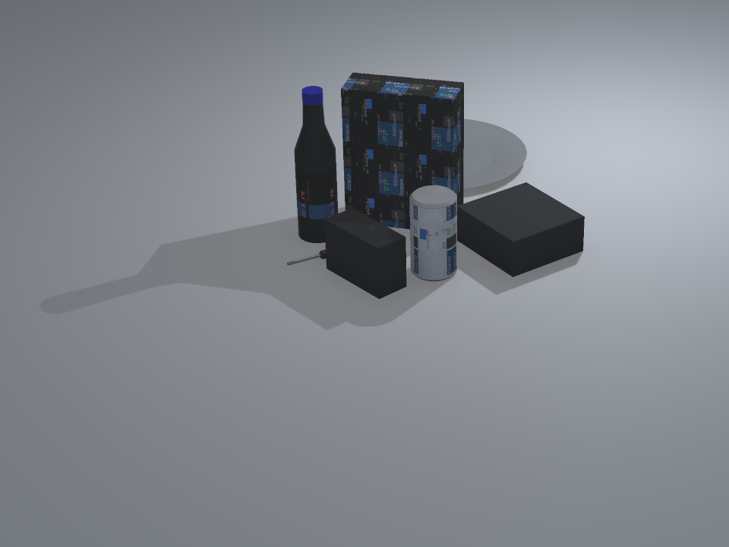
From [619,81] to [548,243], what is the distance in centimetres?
66.2

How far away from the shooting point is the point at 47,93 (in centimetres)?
304.7

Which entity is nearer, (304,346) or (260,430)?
(260,430)

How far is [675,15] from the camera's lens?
10.770ft

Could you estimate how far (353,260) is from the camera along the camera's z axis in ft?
7.936

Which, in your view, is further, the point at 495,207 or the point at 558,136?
the point at 558,136

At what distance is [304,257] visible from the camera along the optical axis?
249.1cm

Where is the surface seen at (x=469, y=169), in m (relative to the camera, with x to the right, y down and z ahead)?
(0.166, -0.165, 2.735)

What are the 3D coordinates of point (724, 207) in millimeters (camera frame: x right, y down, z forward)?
(542, -100, 2611)

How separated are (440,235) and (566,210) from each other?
0.683 ft

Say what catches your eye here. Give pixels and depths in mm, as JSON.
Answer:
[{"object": "box", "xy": [365, 253], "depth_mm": 2389}]

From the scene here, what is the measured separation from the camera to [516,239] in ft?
7.944

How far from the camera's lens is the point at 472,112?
115.36 inches

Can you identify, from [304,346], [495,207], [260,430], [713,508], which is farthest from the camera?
[495,207]

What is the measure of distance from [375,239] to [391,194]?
0.187 metres

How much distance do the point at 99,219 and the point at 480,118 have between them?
2.230ft

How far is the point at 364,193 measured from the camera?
2567 mm

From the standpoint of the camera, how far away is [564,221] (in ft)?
8.083
